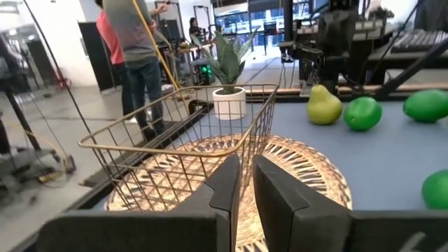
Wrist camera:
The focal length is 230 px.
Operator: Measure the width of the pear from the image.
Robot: ~7.7 cm
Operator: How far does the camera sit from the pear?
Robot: ~51.5 cm
